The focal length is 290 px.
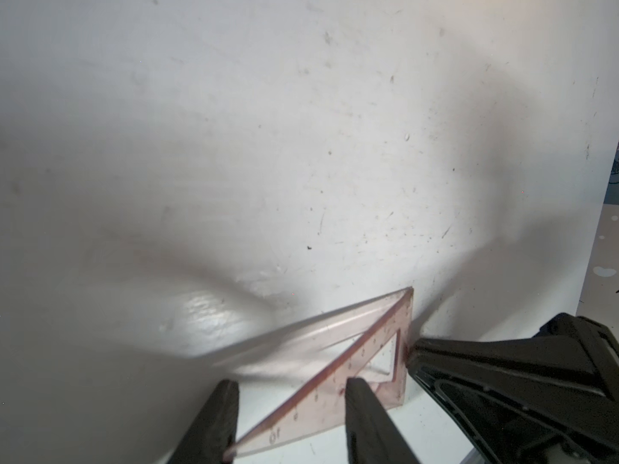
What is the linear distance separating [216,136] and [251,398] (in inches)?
3.37

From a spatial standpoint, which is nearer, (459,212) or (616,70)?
(459,212)

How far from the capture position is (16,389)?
61 mm

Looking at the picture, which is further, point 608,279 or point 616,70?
point 608,279

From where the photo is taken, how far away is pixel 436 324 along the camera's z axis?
7.28 inches

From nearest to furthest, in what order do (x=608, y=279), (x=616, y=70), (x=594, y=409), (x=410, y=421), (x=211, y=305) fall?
(x=211, y=305), (x=594, y=409), (x=410, y=421), (x=616, y=70), (x=608, y=279)

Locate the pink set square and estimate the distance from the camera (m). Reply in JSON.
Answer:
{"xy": [313, 402], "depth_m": 0.125}

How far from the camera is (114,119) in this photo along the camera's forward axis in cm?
6.1

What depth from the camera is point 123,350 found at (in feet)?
0.242

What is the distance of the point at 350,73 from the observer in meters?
0.101

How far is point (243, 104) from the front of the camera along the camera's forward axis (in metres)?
0.078

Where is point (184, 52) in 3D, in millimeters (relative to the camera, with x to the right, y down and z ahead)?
(-30, -41, 67)

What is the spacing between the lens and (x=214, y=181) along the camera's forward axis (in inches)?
3.07

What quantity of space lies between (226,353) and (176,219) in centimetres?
4.5

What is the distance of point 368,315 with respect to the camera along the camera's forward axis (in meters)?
0.138

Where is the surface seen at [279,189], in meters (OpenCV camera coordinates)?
(-0.010, -0.013, 0.091)

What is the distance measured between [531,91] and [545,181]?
97mm

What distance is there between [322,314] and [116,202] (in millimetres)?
83
